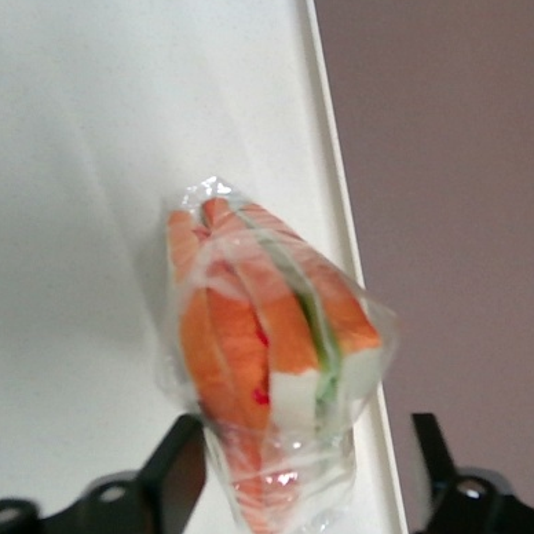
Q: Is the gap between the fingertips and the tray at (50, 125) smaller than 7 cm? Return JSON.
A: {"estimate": false}
